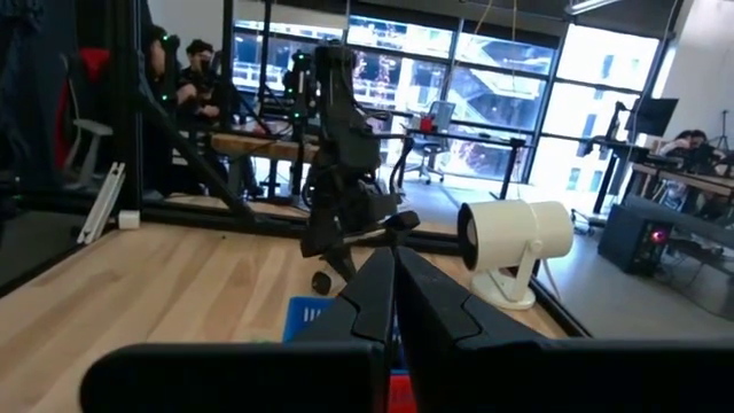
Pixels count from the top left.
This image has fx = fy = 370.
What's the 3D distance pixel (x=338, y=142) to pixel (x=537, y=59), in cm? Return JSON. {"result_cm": 439}
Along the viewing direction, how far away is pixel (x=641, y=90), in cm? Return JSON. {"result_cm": 415}
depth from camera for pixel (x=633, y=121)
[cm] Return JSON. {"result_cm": 327}
